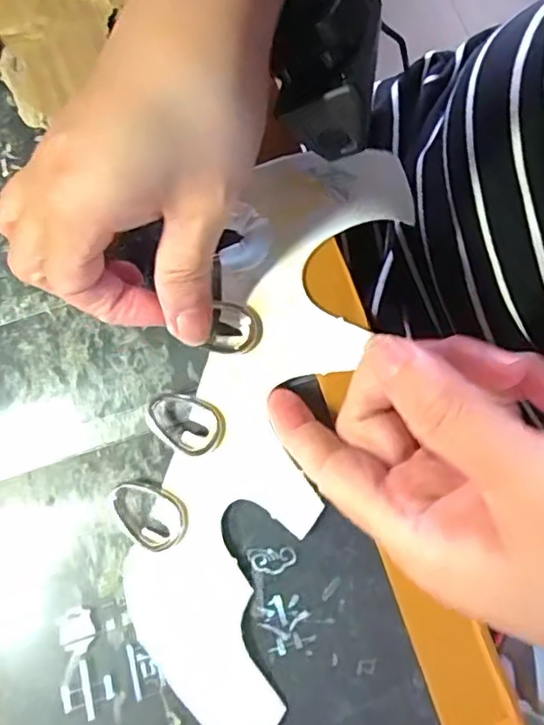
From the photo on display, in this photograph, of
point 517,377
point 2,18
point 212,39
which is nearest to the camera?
point 212,39

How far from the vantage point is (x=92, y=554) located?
0.222 meters

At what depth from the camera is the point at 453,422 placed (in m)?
0.153

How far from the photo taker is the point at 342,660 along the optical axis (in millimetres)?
216

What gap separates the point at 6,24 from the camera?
25.7cm

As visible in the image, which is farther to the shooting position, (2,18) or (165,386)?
(2,18)

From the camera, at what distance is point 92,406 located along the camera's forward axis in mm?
232

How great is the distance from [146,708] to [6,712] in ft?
0.155

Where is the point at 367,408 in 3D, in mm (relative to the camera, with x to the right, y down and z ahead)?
(32, 14, 198)

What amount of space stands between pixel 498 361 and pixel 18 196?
0.566 ft

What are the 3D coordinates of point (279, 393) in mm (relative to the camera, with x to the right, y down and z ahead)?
(3, 10, 222)

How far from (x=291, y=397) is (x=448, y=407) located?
0.076m

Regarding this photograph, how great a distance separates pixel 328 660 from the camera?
0.708ft

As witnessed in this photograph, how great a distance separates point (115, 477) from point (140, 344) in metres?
0.050

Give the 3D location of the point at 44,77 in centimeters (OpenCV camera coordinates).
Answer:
(-10.5, -13.1, 24.9)

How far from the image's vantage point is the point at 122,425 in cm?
23.1

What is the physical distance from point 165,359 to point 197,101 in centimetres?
10.6

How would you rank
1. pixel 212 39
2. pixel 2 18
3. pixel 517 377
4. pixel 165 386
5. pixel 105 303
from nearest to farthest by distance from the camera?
pixel 212 39
pixel 517 377
pixel 105 303
pixel 165 386
pixel 2 18

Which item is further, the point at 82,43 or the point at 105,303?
the point at 82,43

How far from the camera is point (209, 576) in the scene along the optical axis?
8.60 inches

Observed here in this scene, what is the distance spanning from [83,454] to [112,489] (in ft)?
0.060

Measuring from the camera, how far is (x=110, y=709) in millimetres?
215

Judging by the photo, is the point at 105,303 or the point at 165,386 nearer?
the point at 105,303
